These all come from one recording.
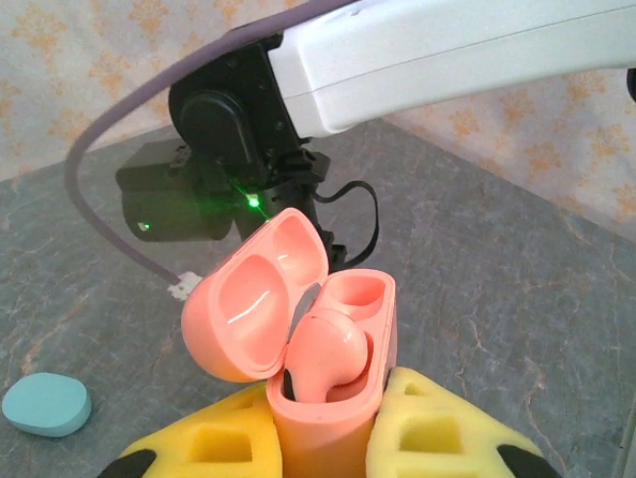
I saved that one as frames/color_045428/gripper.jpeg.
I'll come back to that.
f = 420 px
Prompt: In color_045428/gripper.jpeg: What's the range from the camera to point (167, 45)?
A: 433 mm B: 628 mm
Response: B

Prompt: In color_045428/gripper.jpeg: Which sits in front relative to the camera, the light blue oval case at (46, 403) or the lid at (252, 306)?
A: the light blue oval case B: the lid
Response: B

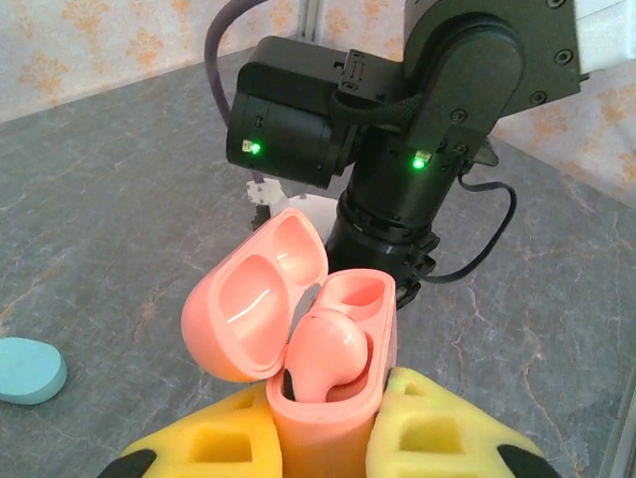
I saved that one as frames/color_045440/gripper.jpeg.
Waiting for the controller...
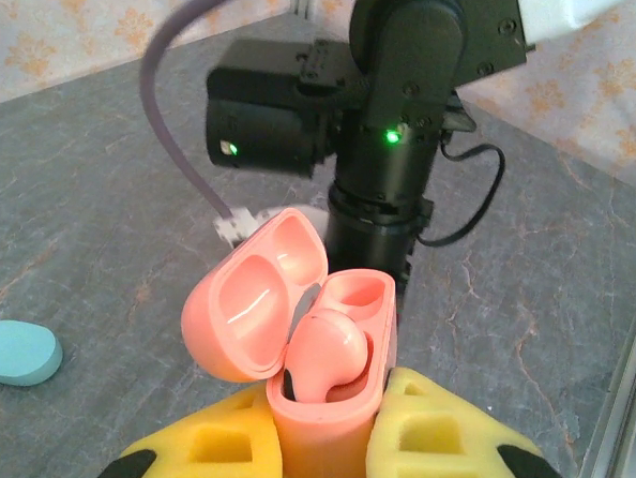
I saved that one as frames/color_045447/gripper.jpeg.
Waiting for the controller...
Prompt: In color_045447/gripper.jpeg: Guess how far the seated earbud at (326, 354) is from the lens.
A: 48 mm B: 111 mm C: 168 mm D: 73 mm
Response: D

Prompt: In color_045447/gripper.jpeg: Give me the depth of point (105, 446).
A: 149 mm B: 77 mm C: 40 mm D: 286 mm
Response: D

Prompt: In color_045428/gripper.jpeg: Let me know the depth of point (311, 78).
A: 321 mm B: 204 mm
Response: B

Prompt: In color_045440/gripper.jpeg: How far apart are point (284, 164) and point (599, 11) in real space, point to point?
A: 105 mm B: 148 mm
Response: B

